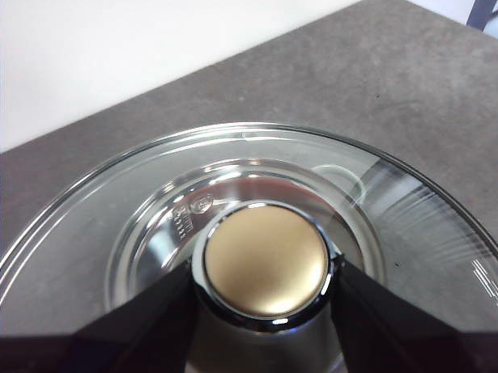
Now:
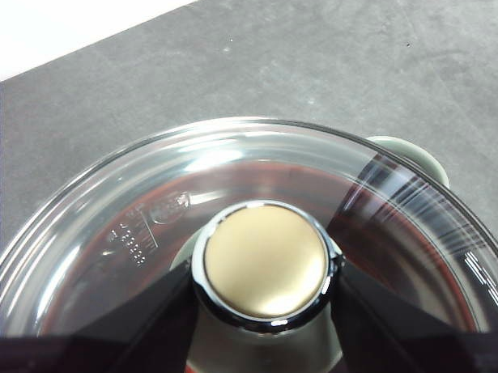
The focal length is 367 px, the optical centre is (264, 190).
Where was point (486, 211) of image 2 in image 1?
hidden
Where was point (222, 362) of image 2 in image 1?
moved
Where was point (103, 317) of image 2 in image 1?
on the gripper
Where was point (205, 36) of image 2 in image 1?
[226, 89]
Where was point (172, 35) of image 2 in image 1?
[201, 87]
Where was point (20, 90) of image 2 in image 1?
[93, 126]
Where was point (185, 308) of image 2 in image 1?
on the gripper
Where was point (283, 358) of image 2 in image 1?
moved
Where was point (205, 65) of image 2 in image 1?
[225, 110]
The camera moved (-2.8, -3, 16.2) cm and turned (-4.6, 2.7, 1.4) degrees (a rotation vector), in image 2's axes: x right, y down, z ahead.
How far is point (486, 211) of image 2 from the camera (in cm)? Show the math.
Match in image 1: hidden, so can't triangulate
Depth ≈ 36.4 cm
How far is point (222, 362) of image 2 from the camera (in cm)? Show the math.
Match in image 1: it moved, so can't triangulate
Depth ≈ 11.1 cm
